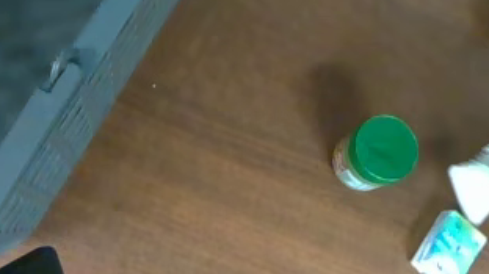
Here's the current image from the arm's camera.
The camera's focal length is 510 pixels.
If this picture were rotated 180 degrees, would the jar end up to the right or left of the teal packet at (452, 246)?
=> Right
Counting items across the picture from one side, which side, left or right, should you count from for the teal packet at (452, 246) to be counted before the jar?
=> Right
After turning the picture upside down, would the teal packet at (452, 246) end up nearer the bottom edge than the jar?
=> No
